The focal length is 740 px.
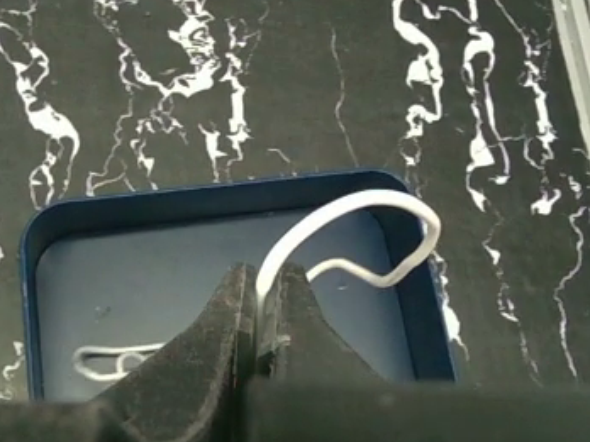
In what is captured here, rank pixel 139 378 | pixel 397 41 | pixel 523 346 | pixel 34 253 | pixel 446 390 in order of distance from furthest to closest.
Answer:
pixel 397 41 > pixel 523 346 > pixel 34 253 > pixel 139 378 > pixel 446 390

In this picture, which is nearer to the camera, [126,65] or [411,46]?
[126,65]

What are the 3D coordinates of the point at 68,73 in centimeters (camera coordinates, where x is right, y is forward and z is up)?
(-12.5, 40.3, 8.1)

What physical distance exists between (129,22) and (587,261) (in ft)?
0.98

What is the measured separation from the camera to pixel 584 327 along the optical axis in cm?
41.6

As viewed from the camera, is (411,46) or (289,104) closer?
(289,104)

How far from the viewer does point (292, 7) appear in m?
0.44

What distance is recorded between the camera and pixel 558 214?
1.427 feet

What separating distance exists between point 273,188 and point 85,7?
165mm

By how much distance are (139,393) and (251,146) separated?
0.34 meters

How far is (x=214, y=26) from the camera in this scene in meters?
0.43

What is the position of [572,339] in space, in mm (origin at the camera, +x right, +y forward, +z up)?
(156, 413, -66)

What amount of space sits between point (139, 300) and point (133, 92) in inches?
4.63

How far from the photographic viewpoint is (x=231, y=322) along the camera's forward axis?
10.6 centimetres

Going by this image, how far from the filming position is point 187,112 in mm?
409

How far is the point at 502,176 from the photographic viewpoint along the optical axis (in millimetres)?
435

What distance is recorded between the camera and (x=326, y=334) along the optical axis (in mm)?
102

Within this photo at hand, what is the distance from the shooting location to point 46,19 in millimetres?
410

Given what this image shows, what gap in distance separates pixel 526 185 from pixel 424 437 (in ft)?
1.40

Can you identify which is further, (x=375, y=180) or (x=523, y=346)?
(x=523, y=346)

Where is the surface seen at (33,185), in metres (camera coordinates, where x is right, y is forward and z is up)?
(-0.135, 0.380, 0.019)

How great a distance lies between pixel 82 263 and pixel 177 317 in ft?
0.18

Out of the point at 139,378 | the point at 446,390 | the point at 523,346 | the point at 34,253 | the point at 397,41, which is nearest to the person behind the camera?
the point at 446,390
